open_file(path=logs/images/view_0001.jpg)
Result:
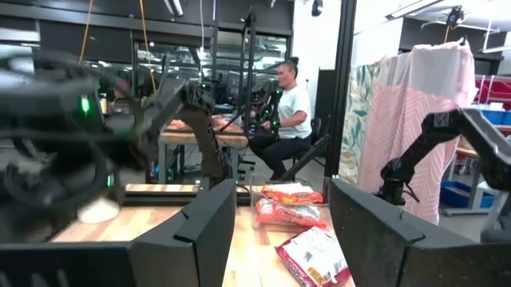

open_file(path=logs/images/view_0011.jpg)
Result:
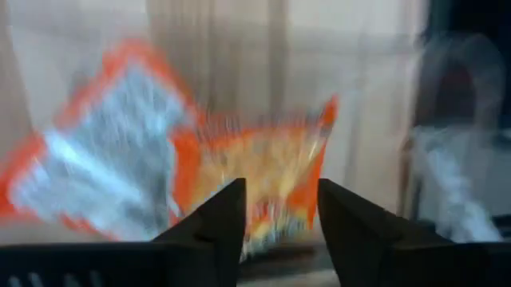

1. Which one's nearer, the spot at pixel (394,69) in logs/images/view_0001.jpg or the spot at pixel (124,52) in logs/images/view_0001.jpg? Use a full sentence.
The spot at pixel (394,69) in logs/images/view_0001.jpg and the spot at pixel (124,52) in logs/images/view_0001.jpg differ in depth, and the closer of them is the spot at pixel (394,69) in logs/images/view_0001.jpg.
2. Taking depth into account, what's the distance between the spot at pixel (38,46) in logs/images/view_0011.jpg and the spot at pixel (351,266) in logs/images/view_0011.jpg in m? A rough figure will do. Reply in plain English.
Straight-line distance, the spot at pixel (38,46) in logs/images/view_0011.jpg to the spot at pixel (351,266) in logs/images/view_0011.jpg: 0.3 metres.
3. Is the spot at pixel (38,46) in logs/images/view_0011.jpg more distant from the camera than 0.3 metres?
No
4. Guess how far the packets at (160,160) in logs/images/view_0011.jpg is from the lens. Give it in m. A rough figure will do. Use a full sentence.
The distance between the lens and the packets at (160,160) in logs/images/view_0011.jpg is 0.2 metres.
